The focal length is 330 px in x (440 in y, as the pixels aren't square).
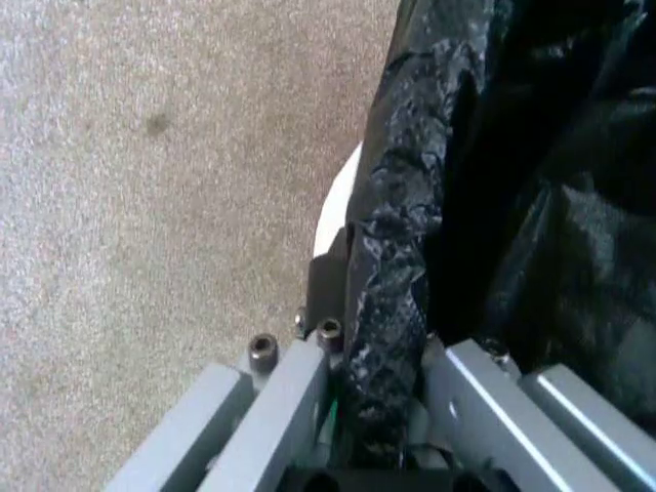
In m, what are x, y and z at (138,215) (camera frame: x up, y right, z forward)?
(0.019, -0.158, 0.276)

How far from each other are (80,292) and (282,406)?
0.894 ft

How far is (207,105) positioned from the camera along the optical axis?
287 millimetres

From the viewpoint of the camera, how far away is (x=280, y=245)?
305 mm

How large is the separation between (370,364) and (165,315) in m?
0.249

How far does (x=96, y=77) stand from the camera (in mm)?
266

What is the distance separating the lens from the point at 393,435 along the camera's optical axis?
8.4 centimetres

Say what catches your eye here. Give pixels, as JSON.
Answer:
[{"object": "black film", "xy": [395, 309]}]

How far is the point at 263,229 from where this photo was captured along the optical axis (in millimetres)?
301

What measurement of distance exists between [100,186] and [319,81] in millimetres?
199

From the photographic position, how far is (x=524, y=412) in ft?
0.222

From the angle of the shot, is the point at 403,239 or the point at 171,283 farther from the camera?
the point at 171,283

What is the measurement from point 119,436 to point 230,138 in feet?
0.694

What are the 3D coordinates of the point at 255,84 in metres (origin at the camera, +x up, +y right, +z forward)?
(0.109, -0.064, 0.296)

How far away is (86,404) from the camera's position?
0.882ft

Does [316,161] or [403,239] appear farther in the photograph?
[316,161]

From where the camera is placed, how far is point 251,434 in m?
0.065
